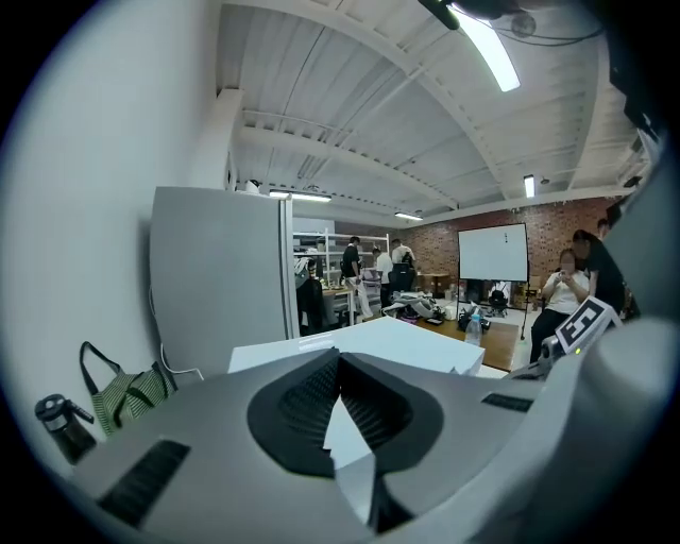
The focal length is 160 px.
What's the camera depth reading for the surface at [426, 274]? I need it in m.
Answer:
Roughly 6.90m
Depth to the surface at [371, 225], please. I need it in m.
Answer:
Roughly 6.70m
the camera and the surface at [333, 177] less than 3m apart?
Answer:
No
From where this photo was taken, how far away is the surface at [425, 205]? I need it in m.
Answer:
Roughly 5.71m
